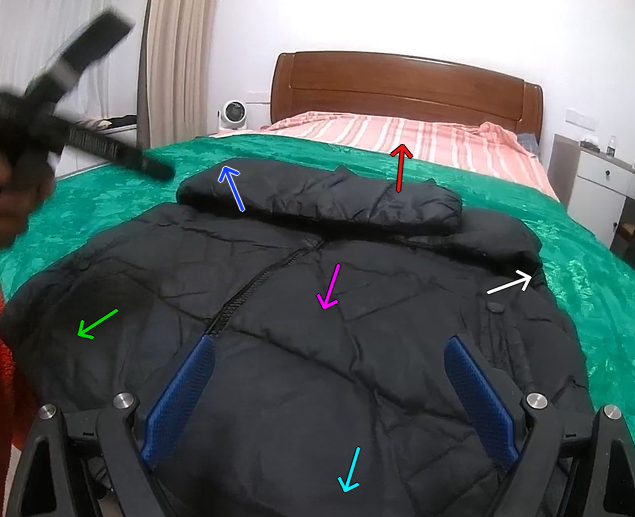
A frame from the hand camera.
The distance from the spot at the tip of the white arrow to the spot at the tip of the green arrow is 17 inches.
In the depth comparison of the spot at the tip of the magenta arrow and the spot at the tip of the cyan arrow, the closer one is the spot at the tip of the cyan arrow.
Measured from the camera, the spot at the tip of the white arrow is 11 inches away.
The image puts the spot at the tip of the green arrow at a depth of 6 inches.
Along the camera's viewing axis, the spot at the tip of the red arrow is 52 inches out.
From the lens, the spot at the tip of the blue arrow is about 17 inches away.
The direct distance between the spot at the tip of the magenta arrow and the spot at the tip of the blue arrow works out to 12 inches.
